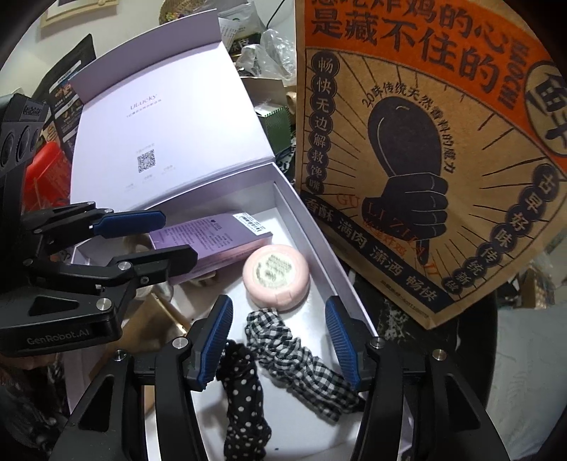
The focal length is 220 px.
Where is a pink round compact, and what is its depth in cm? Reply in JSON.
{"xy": [276, 277], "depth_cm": 15.2}
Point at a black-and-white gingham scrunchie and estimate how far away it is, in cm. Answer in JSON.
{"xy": [301, 358], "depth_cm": 11.6}
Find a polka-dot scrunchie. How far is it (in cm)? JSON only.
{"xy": [245, 401], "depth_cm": 10.3}
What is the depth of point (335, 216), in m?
0.152
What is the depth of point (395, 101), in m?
0.070
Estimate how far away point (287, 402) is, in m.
0.119
